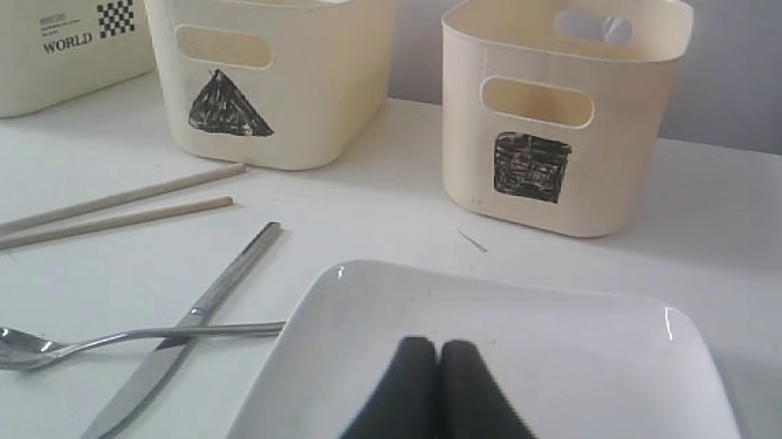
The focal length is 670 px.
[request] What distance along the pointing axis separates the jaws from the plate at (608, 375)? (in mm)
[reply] The plate at (608, 375): 220 mm.
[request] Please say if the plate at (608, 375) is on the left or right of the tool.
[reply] I'm going with right.
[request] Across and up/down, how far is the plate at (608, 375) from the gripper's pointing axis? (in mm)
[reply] You'd move 99 mm to the right and 152 mm down.
